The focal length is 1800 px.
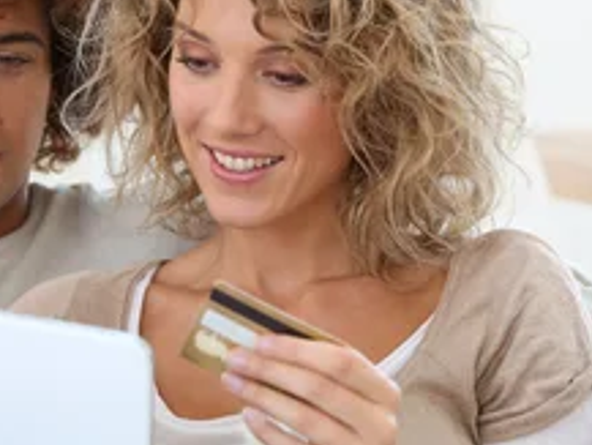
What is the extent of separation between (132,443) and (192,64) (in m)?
0.40

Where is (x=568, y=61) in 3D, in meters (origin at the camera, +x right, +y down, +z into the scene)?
(0.67, -0.39, 4.38)

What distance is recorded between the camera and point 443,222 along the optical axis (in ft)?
4.88

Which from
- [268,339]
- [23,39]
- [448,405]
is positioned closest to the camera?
[268,339]

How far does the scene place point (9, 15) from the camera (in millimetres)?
1652

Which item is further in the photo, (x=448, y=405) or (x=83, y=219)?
(x=83, y=219)

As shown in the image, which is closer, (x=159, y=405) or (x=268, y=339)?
(x=268, y=339)

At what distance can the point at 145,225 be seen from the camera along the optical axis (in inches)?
64.5

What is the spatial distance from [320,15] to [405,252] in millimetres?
207

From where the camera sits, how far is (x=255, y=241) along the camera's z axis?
4.86ft

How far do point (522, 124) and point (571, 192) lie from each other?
1.63 meters

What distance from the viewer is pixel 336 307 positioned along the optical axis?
1452 millimetres

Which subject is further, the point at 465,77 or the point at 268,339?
the point at 465,77

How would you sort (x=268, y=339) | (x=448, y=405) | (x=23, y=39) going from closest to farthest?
(x=268, y=339) < (x=448, y=405) < (x=23, y=39)

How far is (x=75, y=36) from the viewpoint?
1.70 m

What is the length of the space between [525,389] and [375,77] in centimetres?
26

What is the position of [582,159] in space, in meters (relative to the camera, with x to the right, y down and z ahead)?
(0.49, -0.11, 3.06)

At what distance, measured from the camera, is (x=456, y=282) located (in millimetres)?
1430

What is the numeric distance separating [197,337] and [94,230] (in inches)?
23.3

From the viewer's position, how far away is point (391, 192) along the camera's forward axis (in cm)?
143

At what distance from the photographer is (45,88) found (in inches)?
66.4

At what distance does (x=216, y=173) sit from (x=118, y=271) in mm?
169

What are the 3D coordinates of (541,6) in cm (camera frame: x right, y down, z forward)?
(60, -52, 437)
